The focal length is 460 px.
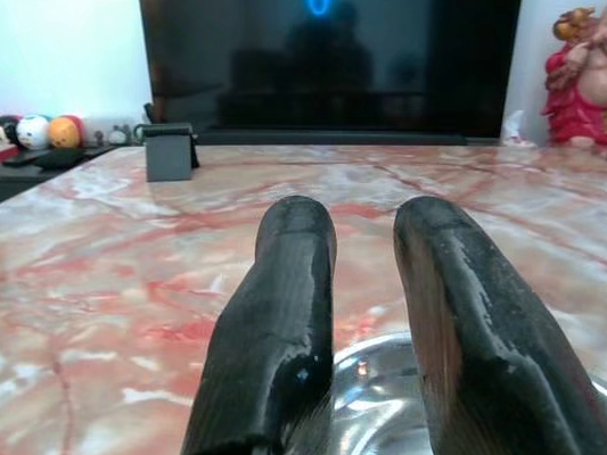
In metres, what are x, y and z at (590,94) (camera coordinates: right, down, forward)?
(0.778, -0.359, 1.225)

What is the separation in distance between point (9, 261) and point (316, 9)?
3.533 ft

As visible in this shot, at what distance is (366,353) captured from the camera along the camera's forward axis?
0.22 meters

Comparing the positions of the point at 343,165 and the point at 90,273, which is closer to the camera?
the point at 90,273

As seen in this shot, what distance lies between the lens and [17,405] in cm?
25.9

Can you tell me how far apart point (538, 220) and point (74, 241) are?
49.1 cm

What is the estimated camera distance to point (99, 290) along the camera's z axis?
0.38 meters

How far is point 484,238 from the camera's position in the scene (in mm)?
80

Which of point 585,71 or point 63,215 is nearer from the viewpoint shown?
point 63,215

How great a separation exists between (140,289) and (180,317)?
2.40 inches

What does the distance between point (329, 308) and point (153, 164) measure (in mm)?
645

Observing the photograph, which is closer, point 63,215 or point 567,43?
point 63,215

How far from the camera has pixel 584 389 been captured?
0.07m

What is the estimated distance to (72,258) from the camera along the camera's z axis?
43.2 cm

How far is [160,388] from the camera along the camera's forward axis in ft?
0.88

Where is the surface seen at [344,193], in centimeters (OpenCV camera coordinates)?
(5.2, -4.3, 58.7)

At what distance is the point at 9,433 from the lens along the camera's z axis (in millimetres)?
240
